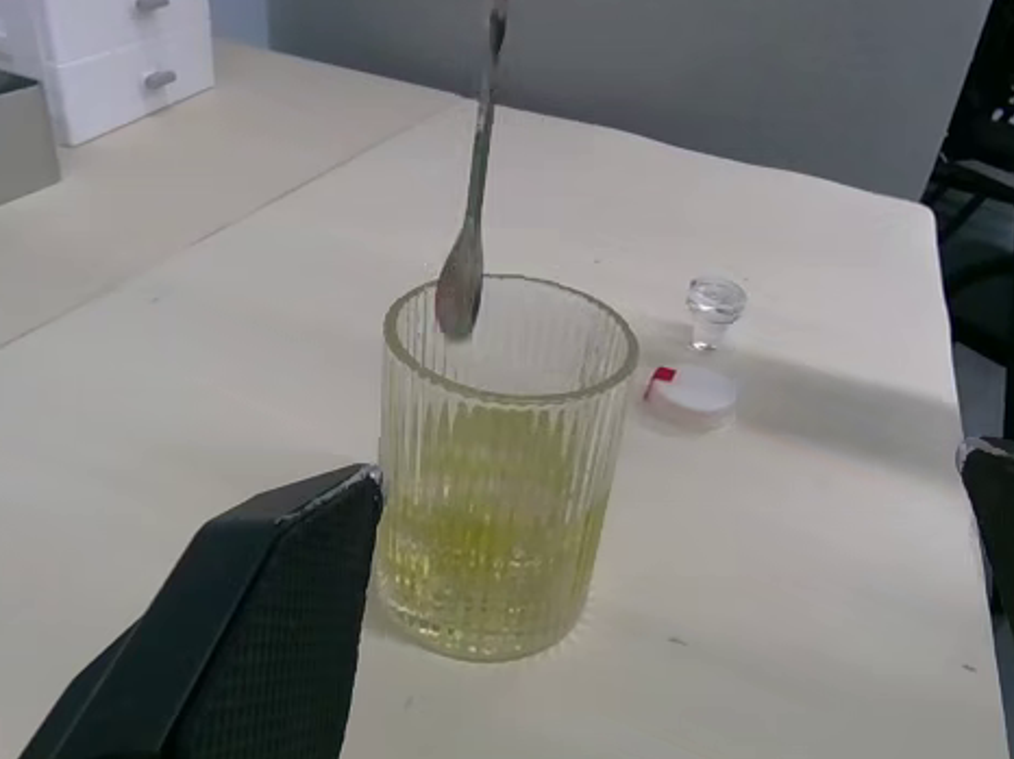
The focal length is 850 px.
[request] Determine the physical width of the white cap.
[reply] 42 mm
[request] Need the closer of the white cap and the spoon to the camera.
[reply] the spoon
